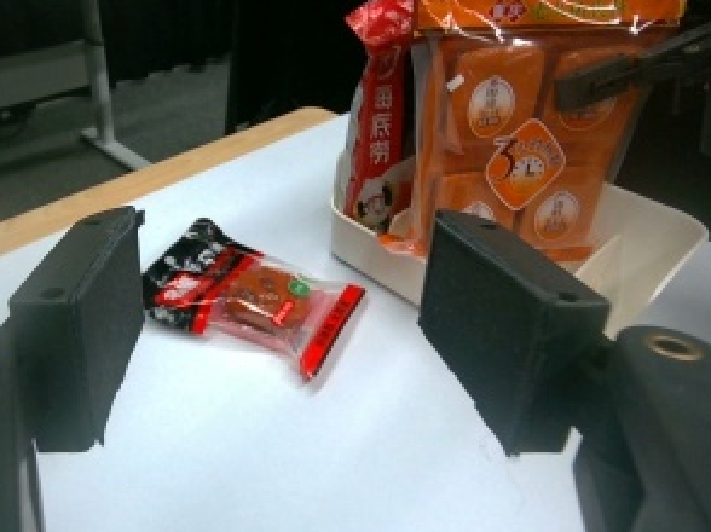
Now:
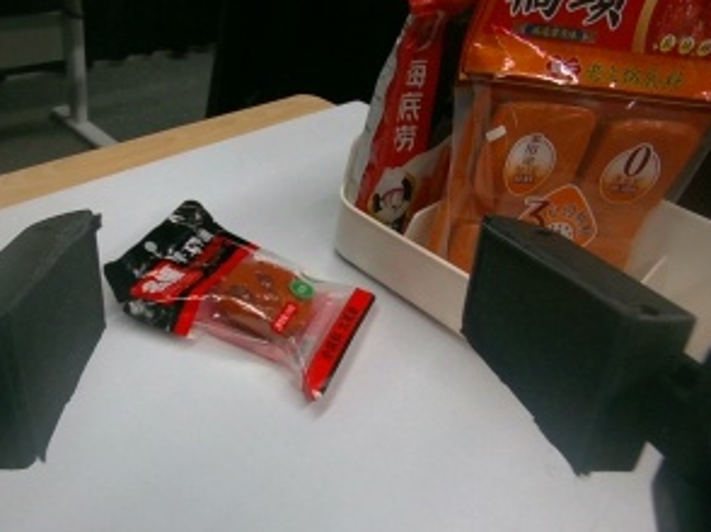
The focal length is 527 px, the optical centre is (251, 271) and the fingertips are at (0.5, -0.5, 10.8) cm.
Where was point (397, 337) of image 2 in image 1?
[385, 324]
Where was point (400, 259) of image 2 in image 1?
[384, 258]
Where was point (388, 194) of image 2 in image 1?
[370, 201]
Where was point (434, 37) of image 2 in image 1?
[395, 65]
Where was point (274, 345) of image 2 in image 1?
[276, 337]
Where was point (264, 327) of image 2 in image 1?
[266, 322]
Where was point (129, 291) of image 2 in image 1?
[153, 299]
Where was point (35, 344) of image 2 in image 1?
[96, 332]
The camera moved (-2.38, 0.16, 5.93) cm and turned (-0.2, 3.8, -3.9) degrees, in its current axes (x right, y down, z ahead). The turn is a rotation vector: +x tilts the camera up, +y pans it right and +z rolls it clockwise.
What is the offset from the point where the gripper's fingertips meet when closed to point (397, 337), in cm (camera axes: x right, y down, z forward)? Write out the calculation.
Same point in image 1: (385, 324)
Lens distortion: small
With the camera's turn undone = (385, 324) rotated by (0.2, -3.8, 3.9) degrees = (345, 329)
Disparity in x = 345 − 397 = -52 px
Pixels from centre = 345 − 251 = 94 px
Depth = (focal length × move right − pixels from centre × move ahead) ÷ disparity = (527 × (-2.38) − 94 × 5.93) ÷ (-52) = (-1254.26 − 557.42) ÷ (-52) = -1811.68 ÷ (-52) = 34.8 cm
Right of the camera = (x − centre x) × depth ÷ focal length = (397 − 251) × 34.8 ÷ 527 = 9.6 cm
Down from the camera = (y − centre y) × depth ÷ focal length = (337 − 271) × 34.8 ÷ 527 = 4.4 cm
From the fingertips = (right, down, depth) − fingertips = (9.6, 4.4, 34.8) − (0.5, -0.5, 10.8) = (9.1, 4.9, 24.0) cm
Would the fingertips close on that exact spot? no
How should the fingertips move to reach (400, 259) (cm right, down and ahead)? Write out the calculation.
Same point in image 1: (384, 258)
Lens distortion: small
With the camera's turn undone = (384, 258) rotated by (0.2, -3.8, 3.9) degrees = (348, 264)
Disparity in x = 348 − 400 = -52 px
Pixels from centre = 348 − 251 = 97 px
Depth = (focal length × move right − pixels from centre × move ahead) ÷ disparity = (527 × (-2.38) − 97 × 5.93) ÷ (-52) = (-1254.26 − 575.21) ÷ (-52) = -1829.47 ÷ (-52) = 35.2 cm
Right of the camera = (x − centre x) × depth ÷ focal length = (400 − 251) × 35.2 ÷ 527 = 10.0 cm
Down from the camera = (y − centre y) × depth ÷ focal length = (259 − 271) × 35.2 ÷ 527 = -0.8 cm
From the fingertips = (right, down, depth) − fingertips = (10.0, -0.8, 35.2) − (0.5, -0.5, 10.8) = (9.5, -0.3, 24.4) cm
Would the fingertips close on that exact spot? no
